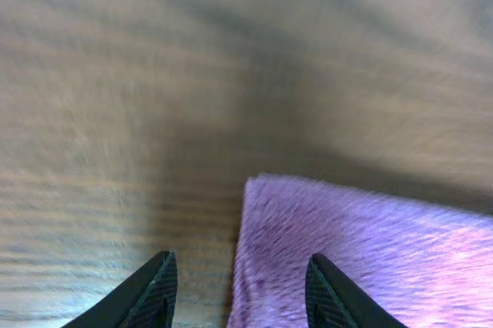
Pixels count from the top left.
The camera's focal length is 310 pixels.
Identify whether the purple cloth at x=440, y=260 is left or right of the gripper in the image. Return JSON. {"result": "right"}
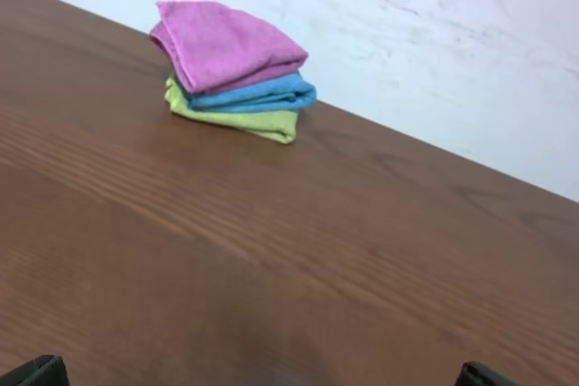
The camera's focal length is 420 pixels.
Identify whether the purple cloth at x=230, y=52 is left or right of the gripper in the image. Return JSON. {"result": "left"}
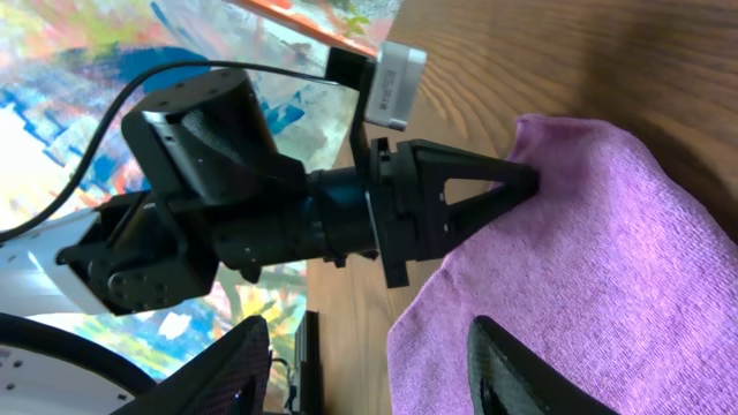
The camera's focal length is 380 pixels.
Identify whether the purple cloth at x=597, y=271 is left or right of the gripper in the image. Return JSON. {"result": "right"}
